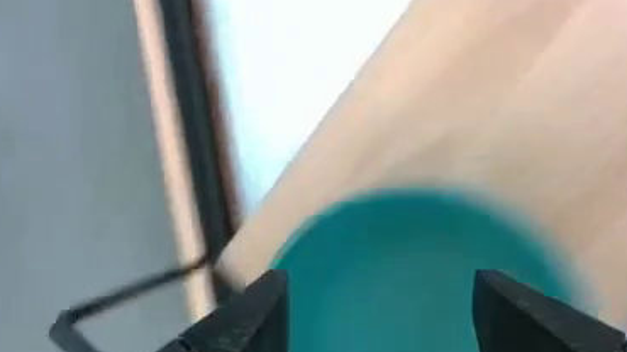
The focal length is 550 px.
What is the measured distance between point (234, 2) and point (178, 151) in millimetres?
107

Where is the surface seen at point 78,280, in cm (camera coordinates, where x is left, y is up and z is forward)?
(59.6, -26.6, 140.1)

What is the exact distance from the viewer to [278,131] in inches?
14.34

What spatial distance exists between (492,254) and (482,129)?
0.064 metres

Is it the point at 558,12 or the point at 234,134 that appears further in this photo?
the point at 234,134

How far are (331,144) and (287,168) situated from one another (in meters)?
0.035

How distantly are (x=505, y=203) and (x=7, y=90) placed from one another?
1.518 metres

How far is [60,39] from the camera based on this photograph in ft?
4.661

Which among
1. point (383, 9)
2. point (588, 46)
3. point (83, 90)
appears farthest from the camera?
point (83, 90)

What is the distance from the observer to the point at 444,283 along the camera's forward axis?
268 millimetres

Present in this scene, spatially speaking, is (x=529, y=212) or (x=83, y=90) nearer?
(x=529, y=212)

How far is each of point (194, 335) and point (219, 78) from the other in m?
0.319

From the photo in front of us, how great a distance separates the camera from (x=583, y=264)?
0.259 m

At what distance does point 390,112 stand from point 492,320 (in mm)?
212

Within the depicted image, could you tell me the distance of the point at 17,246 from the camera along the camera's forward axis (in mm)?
1466

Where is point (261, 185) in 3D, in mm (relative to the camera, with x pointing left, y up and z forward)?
(34, -6, 366)

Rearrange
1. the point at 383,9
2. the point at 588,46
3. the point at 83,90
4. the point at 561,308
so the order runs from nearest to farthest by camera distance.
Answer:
the point at 561,308 → the point at 588,46 → the point at 383,9 → the point at 83,90

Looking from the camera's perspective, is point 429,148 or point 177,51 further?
point 177,51

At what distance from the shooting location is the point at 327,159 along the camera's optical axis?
0.307 metres

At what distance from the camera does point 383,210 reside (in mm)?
275

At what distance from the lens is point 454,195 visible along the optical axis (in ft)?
0.906

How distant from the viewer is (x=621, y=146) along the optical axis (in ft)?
0.846

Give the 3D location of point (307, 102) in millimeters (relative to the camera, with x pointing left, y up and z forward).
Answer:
(4, 48, 359)
